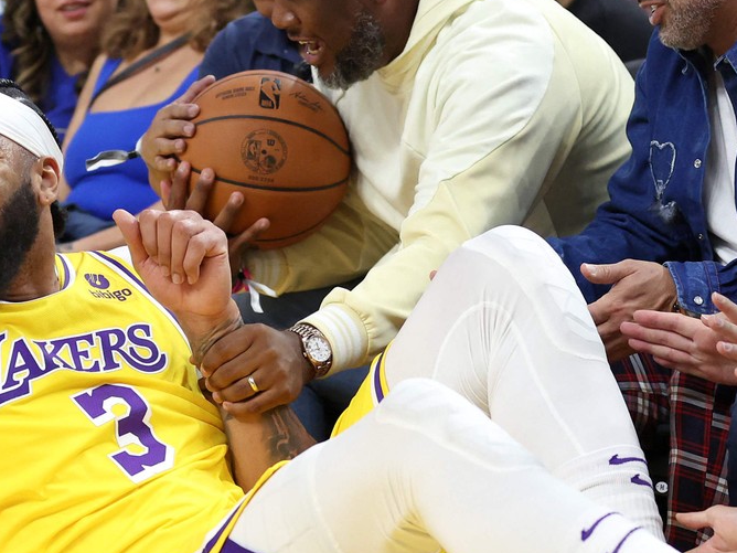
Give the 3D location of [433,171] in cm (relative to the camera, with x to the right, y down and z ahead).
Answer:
(13, -20, 385)

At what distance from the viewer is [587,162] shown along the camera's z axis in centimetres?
419

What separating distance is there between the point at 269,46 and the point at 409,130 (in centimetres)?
64

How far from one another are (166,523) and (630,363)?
877mm

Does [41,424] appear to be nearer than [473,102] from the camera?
Yes

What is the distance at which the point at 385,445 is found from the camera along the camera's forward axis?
2.69 metres

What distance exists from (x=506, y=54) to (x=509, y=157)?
0.21m

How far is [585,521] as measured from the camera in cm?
255

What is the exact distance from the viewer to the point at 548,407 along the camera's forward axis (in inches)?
113

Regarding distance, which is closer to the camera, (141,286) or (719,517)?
(719,517)

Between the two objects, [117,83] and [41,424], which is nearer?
[41,424]

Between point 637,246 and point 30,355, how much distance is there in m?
1.20

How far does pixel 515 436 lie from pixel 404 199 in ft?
4.17

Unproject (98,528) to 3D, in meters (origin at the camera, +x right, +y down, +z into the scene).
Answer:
(-0.44, 0.41, 3.16)

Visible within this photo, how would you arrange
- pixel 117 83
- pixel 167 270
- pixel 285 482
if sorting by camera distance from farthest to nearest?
pixel 117 83
pixel 167 270
pixel 285 482

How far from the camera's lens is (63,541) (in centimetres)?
314

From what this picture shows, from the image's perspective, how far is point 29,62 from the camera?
5.51 m

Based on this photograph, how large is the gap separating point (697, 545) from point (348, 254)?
1407 millimetres

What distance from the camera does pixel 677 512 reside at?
3.29 metres

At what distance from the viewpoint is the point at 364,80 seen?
412cm

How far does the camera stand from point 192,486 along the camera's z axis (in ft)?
10.7

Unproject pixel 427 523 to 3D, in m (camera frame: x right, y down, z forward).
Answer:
(0.08, 0.33, 2.64)

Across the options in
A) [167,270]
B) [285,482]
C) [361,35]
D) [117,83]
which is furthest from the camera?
[117,83]
